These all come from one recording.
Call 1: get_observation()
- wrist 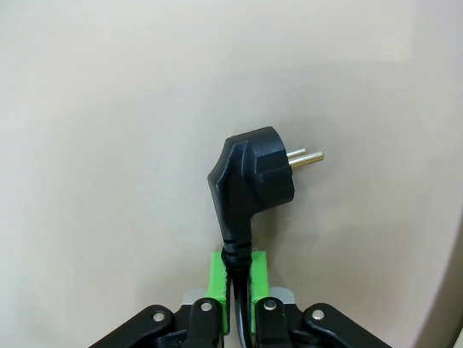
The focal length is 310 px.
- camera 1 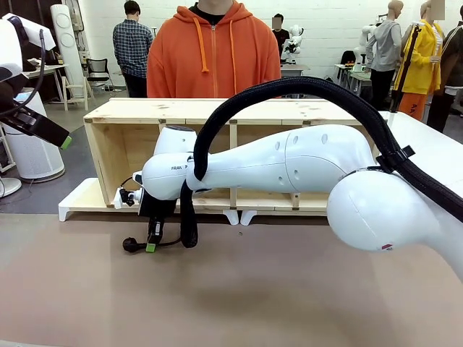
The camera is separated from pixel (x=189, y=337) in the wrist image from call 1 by 85 millimetres.
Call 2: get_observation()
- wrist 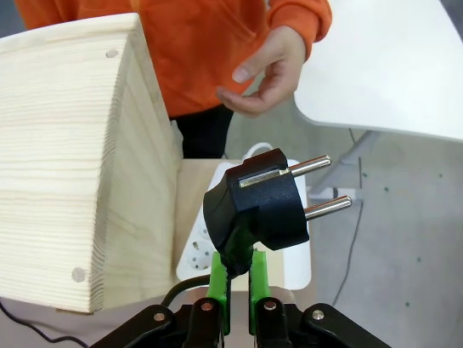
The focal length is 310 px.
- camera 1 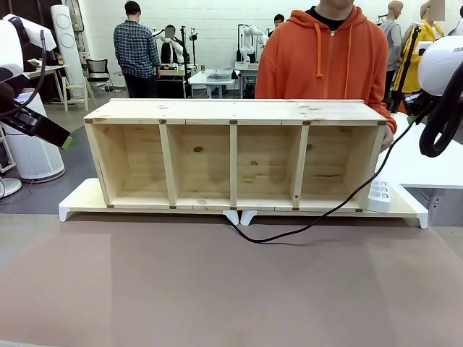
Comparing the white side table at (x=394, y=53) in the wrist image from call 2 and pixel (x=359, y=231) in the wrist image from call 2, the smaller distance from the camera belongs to the white side table at (x=394, y=53) in the wrist image from call 2.
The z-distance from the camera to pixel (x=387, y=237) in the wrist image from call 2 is 1383 millimetres.
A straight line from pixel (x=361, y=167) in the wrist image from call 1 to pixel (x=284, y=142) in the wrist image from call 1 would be 44 millimetres long.
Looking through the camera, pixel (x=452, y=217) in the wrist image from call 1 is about 150 millimetres away.
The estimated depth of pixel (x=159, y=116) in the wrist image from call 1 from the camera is 163 millimetres.
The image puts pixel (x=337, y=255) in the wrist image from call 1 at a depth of 156 millimetres.
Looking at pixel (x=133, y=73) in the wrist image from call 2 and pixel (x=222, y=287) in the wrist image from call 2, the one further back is pixel (x=133, y=73) in the wrist image from call 2.
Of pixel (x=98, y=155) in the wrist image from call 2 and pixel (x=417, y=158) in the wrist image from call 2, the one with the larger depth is pixel (x=417, y=158) in the wrist image from call 2.
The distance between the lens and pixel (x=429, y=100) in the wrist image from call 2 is 615 millimetres.
